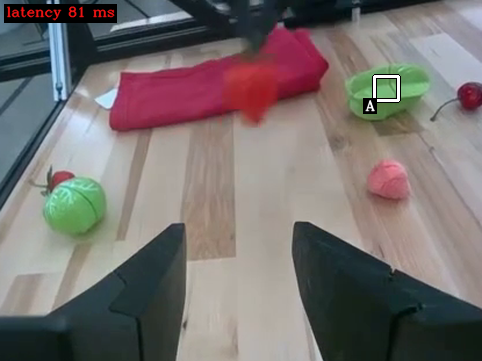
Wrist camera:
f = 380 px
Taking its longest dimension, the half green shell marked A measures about 3 in.
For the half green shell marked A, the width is 2 in.
